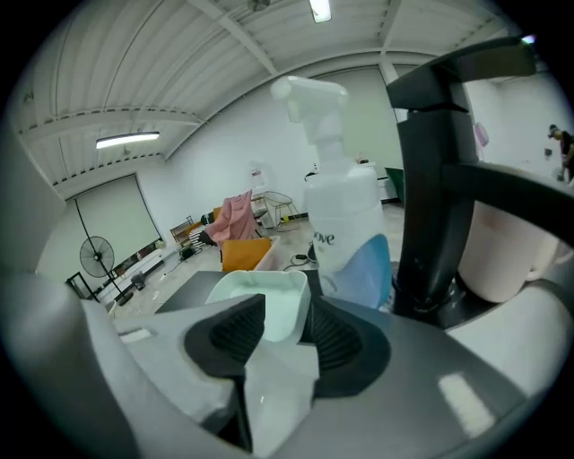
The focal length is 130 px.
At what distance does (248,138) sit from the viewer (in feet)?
7.76

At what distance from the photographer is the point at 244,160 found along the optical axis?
257.0cm

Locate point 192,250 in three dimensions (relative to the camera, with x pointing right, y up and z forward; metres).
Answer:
(-2.279, -0.507, 2.792)

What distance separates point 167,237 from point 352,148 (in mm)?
5096

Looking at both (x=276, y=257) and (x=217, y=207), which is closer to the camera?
(x=276, y=257)

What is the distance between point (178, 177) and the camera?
3239mm

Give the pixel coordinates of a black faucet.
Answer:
(439, 178)

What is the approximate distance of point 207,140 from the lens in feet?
8.43

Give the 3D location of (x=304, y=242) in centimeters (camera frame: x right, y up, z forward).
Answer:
(21.8, -18.4, 185.0)

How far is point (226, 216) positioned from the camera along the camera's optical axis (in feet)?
6.89

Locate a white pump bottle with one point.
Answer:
(345, 224)

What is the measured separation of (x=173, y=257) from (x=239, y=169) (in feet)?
9.46

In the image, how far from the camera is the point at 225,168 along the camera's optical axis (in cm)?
274.6

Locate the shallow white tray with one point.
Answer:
[285,307]

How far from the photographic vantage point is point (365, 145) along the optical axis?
6.484ft

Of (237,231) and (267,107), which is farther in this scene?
(267,107)

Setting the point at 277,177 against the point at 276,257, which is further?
the point at 277,177

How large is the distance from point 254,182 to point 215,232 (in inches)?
48.62

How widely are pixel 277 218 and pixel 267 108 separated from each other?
2.19m

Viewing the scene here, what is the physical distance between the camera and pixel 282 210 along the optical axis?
9.226ft
